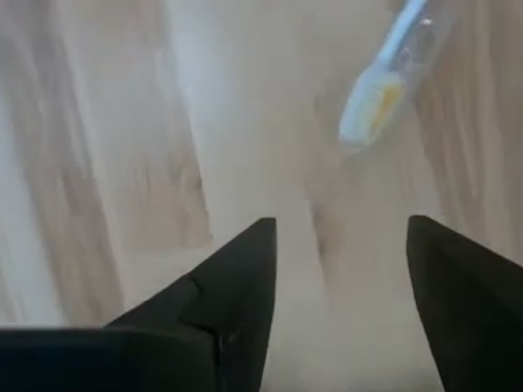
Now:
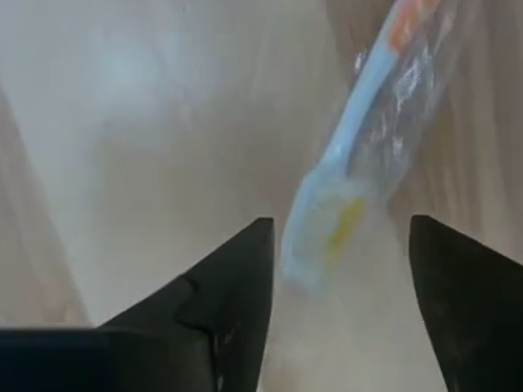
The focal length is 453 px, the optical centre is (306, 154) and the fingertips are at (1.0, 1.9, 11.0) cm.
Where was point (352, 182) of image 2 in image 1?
[393, 73]
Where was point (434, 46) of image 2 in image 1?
out of view
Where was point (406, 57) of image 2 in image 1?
[433, 0]
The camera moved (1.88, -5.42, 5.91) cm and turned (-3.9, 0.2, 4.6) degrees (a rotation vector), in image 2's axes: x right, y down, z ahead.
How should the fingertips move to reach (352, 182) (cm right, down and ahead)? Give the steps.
Same point in image 1: (393, 73)
Lens distortion: small
With the camera's turn undone = (393, 73) rotated by (3.9, -0.2, -4.6) degrees = (385, 34)
Parallax in y = 34 - 182 = -148 px
Pixels from centre = 34 - 154 = -120 px
Depth = (focal length * move down - pixels from centre * move ahead) / parallax = (453 * (-5.42) - (-120) * 5.91) / (-148) = (-2455.26 - (-709.2)) / (-148) = -1746.06 / (-148) = 11.8 cm
Right of the camera = (x - centre x) * depth / focal length = (352 - 306) * 11.8 / 453 = 1.2 cm
Down from the camera = (y - centre y) * depth / focal length = (182 - 154) * 11.8 / 453 = 0.7 cm
Offset = (right, down, depth) - fingertips = (1.2, 0.7, 11.8) - (1.0, 1.9, 11.0) = (0.2, -1.2, 0.8) cm
If I closed now, would that point be between the fingertips? maybe
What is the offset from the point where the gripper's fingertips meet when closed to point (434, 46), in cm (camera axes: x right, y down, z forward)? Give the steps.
Same point in image 1: out of view, so can't triangulate
Estimated depth: about 12.2 cm
Right of the camera = (x - centre x) * depth / focal length = (434 - 306) * 12.2 / 453 = 3.4 cm
Down from the camera = (y - centre y) * depth / focal length = (46 - 154) * 12.2 / 453 = -2.9 cm
Offset = (right, down, depth) - fingertips = (3.4, -2.9, 12.2) - (1.0, 1.9, 11.0) = (2.4, -4.8, 1.2) cm
If I closed now, would that point be between the fingertips? no
